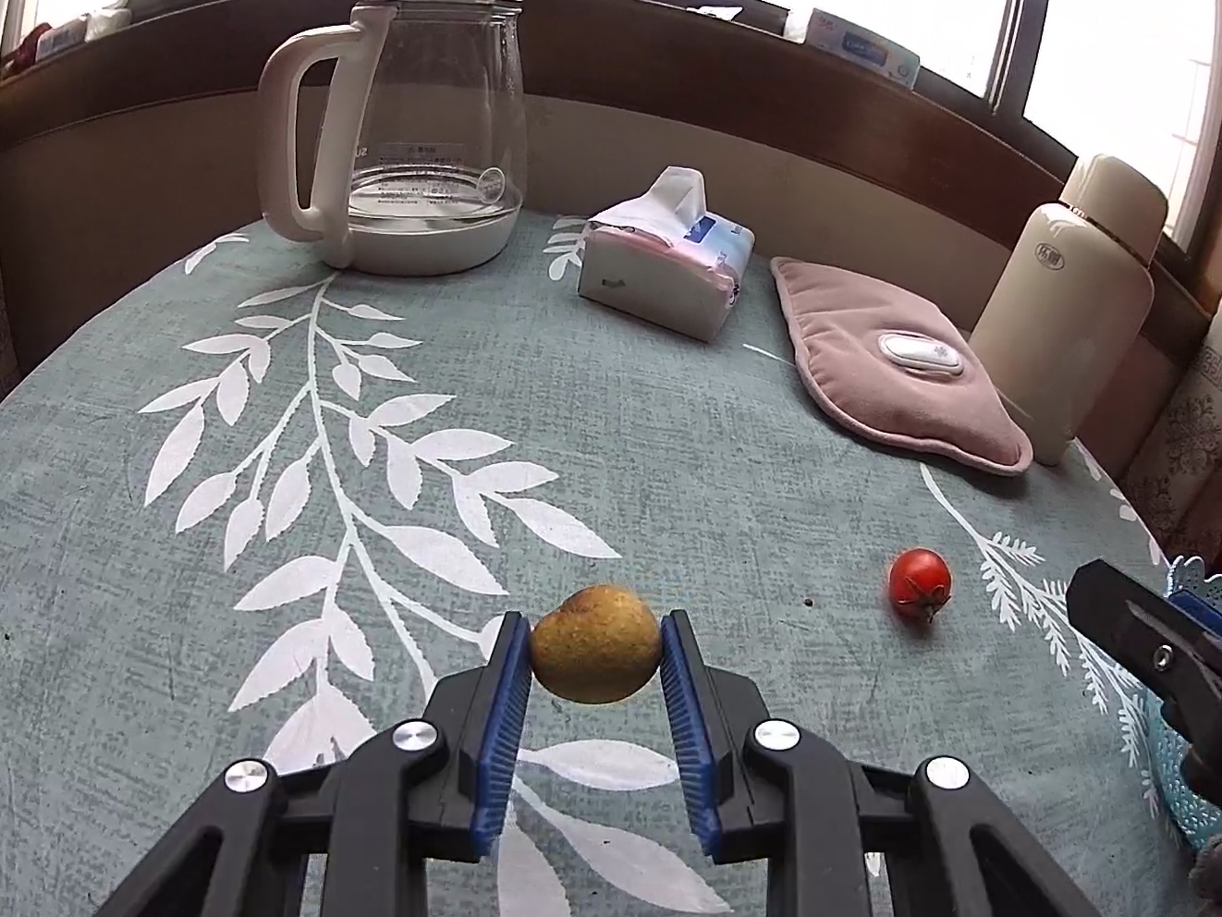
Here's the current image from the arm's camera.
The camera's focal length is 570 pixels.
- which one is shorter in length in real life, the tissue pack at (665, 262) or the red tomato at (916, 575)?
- the red tomato
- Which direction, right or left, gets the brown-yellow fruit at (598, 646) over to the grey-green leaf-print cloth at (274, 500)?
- left
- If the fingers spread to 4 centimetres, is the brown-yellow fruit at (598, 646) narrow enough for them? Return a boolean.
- true
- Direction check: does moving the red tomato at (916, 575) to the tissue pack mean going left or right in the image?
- left
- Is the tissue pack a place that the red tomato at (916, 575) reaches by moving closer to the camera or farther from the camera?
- farther
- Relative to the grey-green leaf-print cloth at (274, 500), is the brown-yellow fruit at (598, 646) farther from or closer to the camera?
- closer
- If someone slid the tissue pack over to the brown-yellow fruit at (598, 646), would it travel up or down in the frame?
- down
